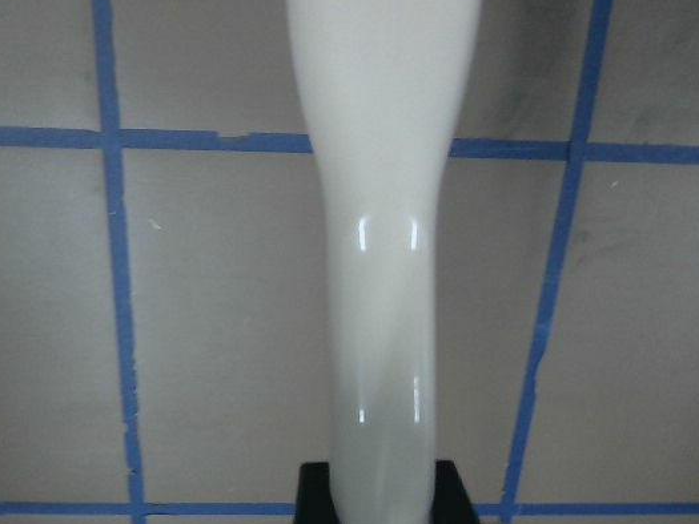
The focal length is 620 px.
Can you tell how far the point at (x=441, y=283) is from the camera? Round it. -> 36cm from the camera.
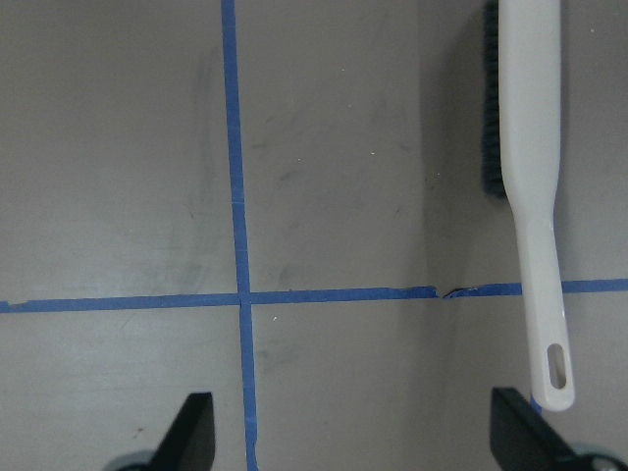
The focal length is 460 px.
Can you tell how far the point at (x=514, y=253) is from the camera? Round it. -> 36cm from the camera.
